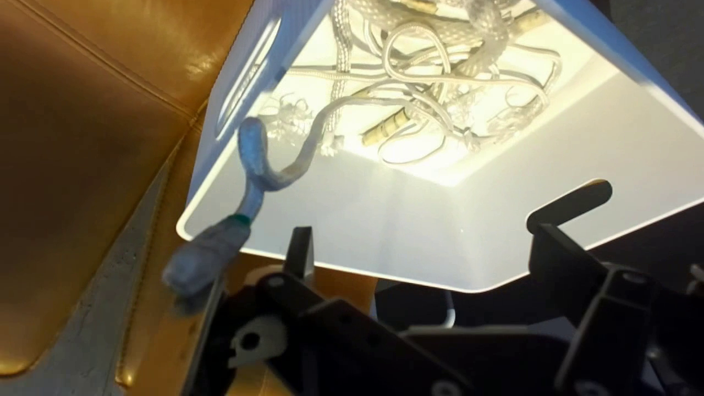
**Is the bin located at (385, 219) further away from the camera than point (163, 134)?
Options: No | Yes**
Yes

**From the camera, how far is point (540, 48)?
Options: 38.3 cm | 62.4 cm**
38.3 cm

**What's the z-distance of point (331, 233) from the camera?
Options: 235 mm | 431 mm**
431 mm

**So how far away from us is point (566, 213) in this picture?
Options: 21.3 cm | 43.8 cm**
43.8 cm

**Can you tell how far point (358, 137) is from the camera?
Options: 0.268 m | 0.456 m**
0.456 m

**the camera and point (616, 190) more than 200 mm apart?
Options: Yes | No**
Yes

